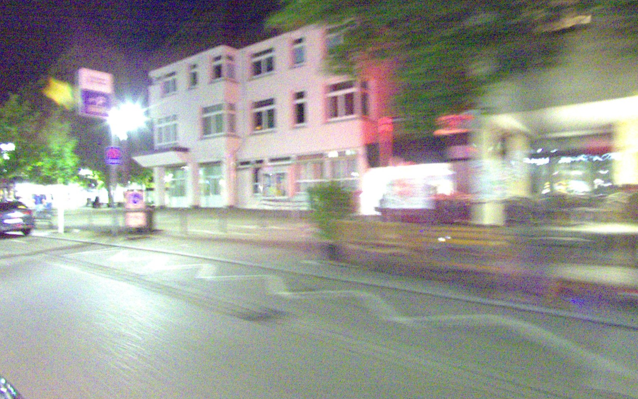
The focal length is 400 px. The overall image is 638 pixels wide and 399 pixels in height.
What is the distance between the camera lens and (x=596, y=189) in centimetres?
1422

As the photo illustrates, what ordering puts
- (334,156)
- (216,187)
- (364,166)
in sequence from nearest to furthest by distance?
1. (364,166)
2. (334,156)
3. (216,187)

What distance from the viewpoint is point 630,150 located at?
464 inches

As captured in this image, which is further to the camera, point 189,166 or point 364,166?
point 189,166

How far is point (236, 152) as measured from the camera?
28485 mm

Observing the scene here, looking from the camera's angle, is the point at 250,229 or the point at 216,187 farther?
the point at 216,187

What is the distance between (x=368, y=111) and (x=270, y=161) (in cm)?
776

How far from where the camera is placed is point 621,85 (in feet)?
28.2

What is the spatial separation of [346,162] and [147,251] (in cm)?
1470

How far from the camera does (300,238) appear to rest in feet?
42.2

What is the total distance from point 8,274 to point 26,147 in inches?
561

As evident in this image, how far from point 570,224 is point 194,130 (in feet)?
83.2

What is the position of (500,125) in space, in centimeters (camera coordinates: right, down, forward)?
(506, -201, 1110)

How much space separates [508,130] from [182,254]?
376 inches

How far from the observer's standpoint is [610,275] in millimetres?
6524

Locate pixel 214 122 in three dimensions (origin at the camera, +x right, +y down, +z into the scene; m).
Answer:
(-7.59, -5.47, 29.21)

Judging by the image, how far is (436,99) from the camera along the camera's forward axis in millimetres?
6429

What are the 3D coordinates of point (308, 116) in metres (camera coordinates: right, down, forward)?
(-0.62, -5.01, 24.72)

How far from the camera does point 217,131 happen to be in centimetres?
2919

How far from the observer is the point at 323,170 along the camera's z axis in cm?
2509

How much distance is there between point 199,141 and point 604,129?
24481 millimetres

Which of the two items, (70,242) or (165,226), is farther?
(165,226)

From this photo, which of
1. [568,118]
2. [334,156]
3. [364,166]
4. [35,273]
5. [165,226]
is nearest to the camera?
[35,273]
